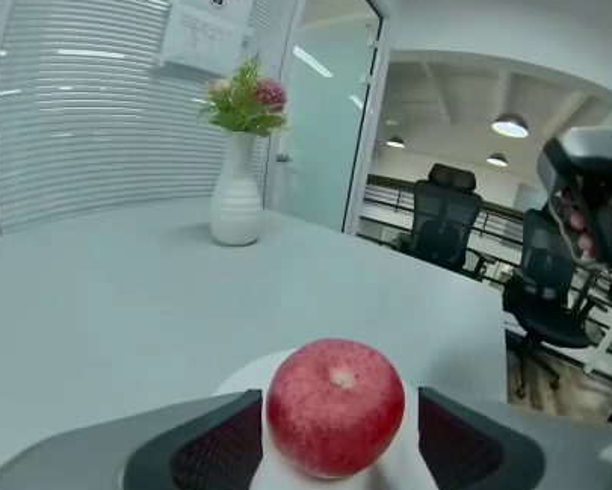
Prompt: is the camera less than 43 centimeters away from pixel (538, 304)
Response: nope

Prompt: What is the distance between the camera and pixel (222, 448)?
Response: 5.3 centimeters

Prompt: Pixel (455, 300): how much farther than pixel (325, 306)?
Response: 4.1 centimeters

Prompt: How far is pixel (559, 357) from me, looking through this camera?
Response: 90.7 centimeters

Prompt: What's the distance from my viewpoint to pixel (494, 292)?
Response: 35.9 centimeters

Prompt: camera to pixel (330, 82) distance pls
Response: 171.5 centimeters

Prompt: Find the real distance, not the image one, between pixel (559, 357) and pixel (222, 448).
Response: 218.3 centimeters

